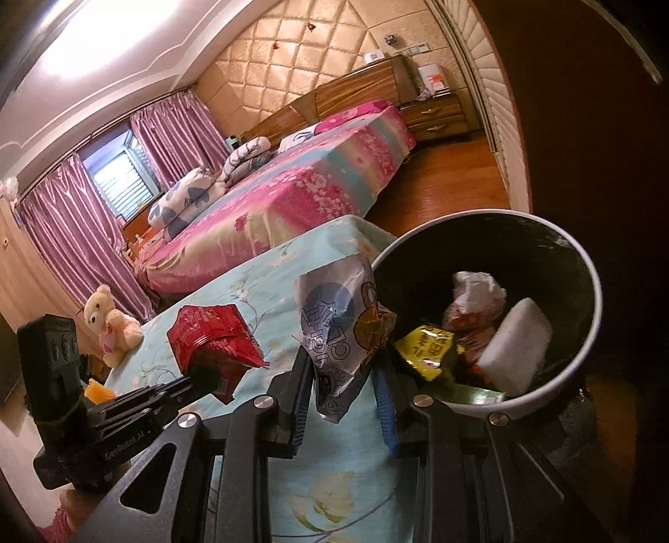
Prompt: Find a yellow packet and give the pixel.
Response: 422,347

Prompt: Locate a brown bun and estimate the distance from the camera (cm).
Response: I can't see the brown bun here.

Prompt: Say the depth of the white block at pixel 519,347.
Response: 16.9cm

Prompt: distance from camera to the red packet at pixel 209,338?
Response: 15.1cm

